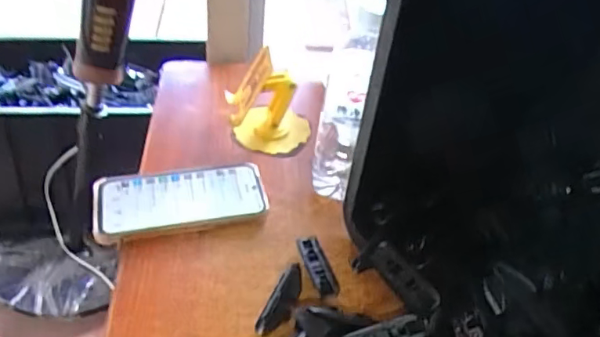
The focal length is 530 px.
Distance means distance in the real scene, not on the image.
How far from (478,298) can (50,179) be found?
37.07 inches

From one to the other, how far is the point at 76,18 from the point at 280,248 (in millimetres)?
846

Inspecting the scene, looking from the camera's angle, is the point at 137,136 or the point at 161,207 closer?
the point at 161,207

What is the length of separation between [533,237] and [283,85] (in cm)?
29.6

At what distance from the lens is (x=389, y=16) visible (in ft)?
1.27

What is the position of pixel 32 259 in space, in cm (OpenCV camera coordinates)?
(-56.2, 19.0, 111.3)

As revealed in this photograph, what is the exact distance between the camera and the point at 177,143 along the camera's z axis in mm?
649

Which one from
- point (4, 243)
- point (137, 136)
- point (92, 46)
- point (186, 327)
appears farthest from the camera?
point (4, 243)

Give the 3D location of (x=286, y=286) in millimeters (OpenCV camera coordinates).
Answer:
(-12, 107, 481)

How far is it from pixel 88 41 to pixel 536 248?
641 mm

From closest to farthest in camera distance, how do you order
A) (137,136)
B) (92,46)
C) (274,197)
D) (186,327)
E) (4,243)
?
(186,327)
(274,197)
(92,46)
(137,136)
(4,243)

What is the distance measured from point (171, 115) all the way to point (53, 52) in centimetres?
90.5

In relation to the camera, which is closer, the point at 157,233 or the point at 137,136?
the point at 157,233

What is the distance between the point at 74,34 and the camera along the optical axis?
3.813 ft

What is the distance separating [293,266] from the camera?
1.613ft

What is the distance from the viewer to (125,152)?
98.0 cm

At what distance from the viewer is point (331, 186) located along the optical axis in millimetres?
573

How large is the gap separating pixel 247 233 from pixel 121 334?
14.9 centimetres

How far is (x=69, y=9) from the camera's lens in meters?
1.10

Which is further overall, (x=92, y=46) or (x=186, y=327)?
(x=92, y=46)

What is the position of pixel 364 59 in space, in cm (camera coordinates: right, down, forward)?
(6.3, -10.5, 51.5)

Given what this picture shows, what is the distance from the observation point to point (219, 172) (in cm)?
56.9

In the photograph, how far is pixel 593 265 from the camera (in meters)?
0.46
